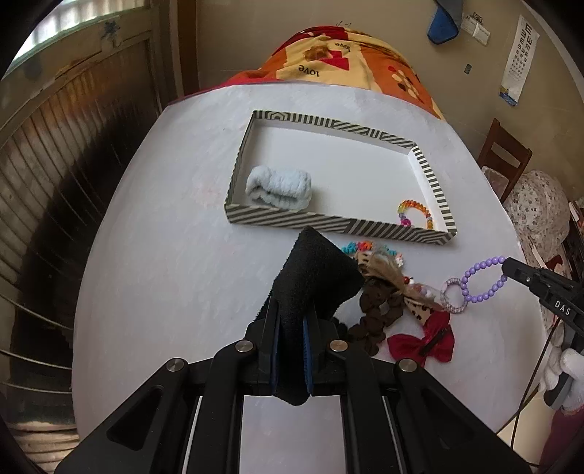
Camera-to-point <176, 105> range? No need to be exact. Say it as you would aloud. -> fifteen inches
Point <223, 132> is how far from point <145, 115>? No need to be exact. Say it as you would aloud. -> thirteen inches
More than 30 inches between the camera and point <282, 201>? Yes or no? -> no
